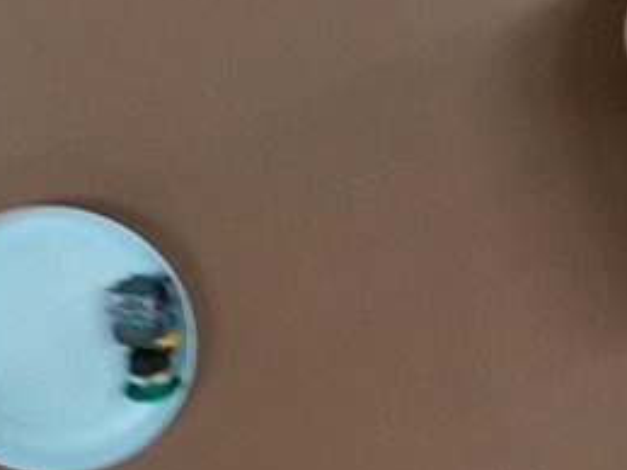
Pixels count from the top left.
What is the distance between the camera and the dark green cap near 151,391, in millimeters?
626 millimeters

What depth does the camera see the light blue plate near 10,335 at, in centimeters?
63.5 centimeters

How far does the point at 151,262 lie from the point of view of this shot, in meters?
0.620 meters

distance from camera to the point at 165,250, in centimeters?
63.2 centimeters

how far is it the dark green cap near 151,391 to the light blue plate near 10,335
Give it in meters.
0.104 meters

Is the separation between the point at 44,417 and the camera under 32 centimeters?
no

